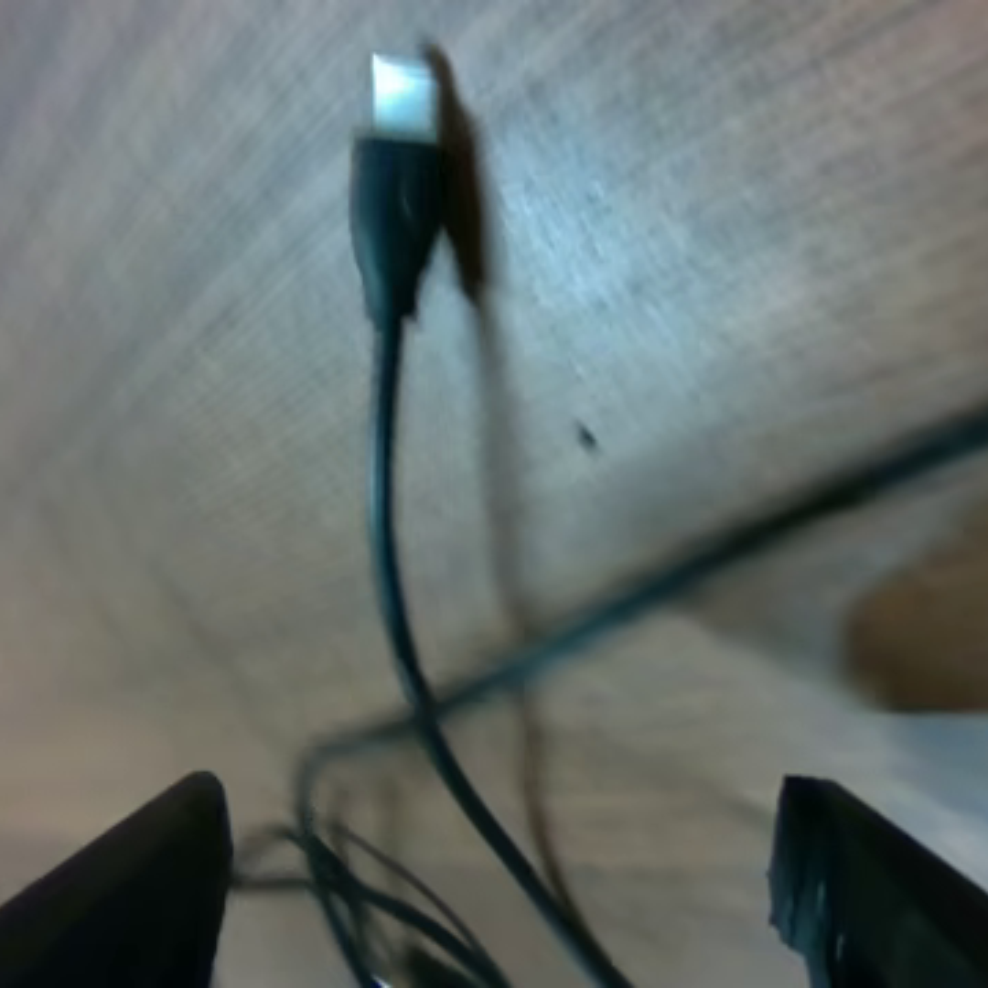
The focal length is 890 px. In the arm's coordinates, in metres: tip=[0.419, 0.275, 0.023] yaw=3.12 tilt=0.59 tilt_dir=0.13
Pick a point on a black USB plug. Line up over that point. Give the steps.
Black USB plug: pixel (399, 155)
Where the gripper would land: (656, 650)
Error right in the image ~ -0.033 m
Error up in the image ~ 0.060 m
Image right, in the arm's axes = (cos(yaw), sin(yaw)) = (cos(3.12), sin(3.12)) = (-1.000, 0.022)
Image up, in the arm's axes = (-sin(yaw), cos(yaw)) = (-0.022, -1.000)
Move = error right * image right + error up * image up = -0.033 * (-1.000, 0.022) + 0.060 * (-0.022, -1.000) = (0.032, -0.061) m
Target = tip + move = (0.419, 0.275) + (0.032, -0.061) = (0.451, 0.214) m
Length of the move = sqrt(0.032**2 + (-0.061)**2) = 0.069 m
Lined up before the move (within 0.02 m)? 0.069 >= 0.02, so no
